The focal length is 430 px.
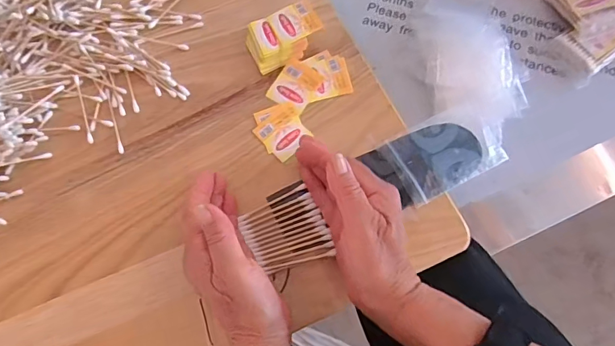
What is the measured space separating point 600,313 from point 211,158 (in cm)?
87.7

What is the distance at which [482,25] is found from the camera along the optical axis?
48.0 cm

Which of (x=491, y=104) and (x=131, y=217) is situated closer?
(x=131, y=217)

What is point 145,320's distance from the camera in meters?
0.337

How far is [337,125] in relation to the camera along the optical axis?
0.406m

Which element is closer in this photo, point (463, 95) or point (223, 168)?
point (223, 168)

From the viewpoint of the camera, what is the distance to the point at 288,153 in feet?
1.297

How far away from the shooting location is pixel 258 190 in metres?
0.385

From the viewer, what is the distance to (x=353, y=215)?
303 millimetres

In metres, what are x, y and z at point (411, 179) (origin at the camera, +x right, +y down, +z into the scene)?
(0.090, 0.006, 0.388)

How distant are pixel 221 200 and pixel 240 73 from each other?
0.444ft

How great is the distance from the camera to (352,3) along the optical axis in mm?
520

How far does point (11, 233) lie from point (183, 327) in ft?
0.581

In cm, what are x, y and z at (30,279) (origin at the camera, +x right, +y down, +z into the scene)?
(-23.9, 9.2, 35.1)

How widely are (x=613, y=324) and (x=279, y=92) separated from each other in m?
0.852

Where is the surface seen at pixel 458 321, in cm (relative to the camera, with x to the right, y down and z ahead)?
(9.7, 9.7, 28.8)

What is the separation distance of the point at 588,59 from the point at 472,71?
0.131m

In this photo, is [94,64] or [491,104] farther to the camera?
[491,104]

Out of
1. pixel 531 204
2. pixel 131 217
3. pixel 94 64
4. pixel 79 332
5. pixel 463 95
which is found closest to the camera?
pixel 79 332

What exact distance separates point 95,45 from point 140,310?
256mm

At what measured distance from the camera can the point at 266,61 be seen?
412 mm

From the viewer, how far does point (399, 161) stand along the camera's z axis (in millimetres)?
395

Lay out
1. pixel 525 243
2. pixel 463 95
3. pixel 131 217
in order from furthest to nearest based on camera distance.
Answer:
1. pixel 525 243
2. pixel 463 95
3. pixel 131 217
